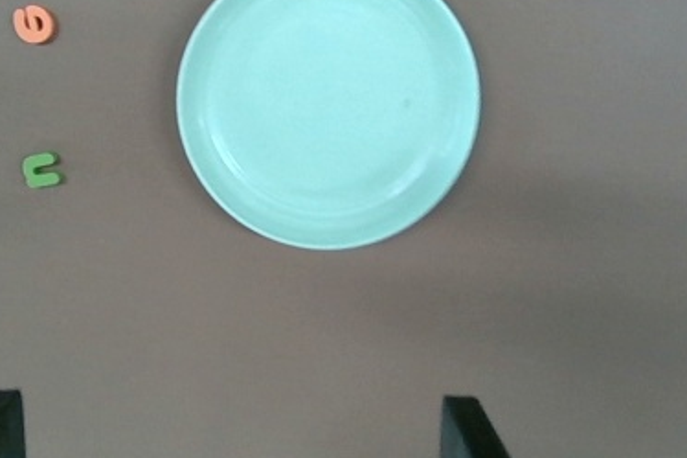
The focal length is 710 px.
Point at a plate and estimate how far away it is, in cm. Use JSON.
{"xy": [327, 102], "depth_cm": 49.0}
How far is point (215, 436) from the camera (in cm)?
55.6
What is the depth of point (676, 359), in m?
0.528
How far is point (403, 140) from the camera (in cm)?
49.5
